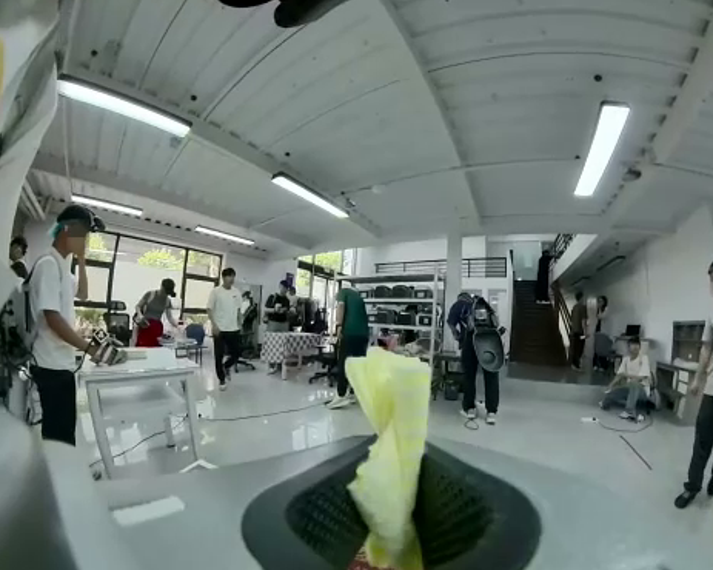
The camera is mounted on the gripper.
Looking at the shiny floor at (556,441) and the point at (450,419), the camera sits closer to the shiny floor at (556,441).
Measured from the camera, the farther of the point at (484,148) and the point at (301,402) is the point at (301,402).
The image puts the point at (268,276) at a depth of 18.7 feet.
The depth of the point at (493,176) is 7.9 feet.
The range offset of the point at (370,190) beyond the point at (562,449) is 5.8 feet.
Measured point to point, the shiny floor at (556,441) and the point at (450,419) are 3.8 feet apart.
